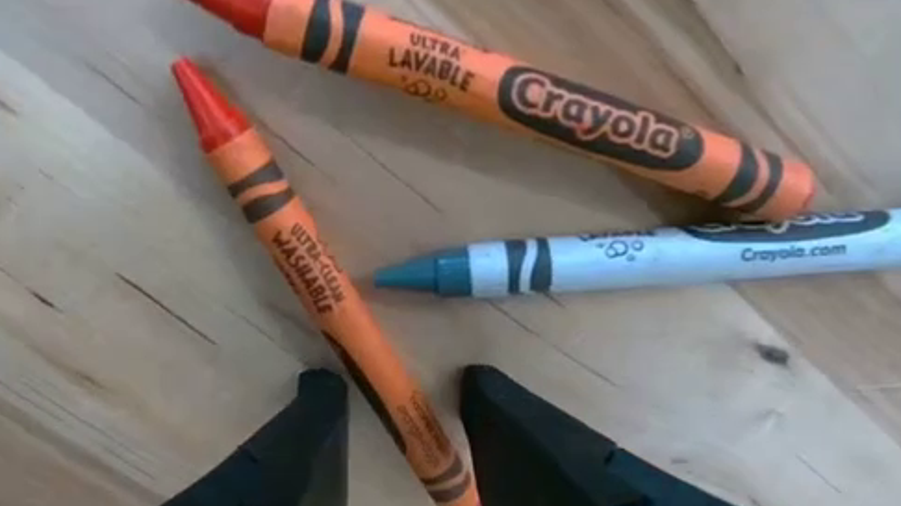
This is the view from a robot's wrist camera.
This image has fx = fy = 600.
Input: Would you be wrong to say the blue-grey crayon near (x=888, y=238) is in neither the centre nor the right of the picture?
Output: Yes
Input: Measuring distance in pixels from the image's bottom edge, which of the blue-grey crayon near (x=888, y=238) or the orange-red crayon near (x=332, y=32) is closer?
Output: The blue-grey crayon
Input: Which word wrongly describes where the orange-red crayon near (x=332, y=32) is relative to the blue-grey crayon near (x=888, y=238), right or left?
Output: Right
Input: Scanning this photo from top to bottom, which of the orange-red crayon near (x=332, y=32) or the blue-grey crayon near (x=888, y=238) do you reach last?
Output: The blue-grey crayon
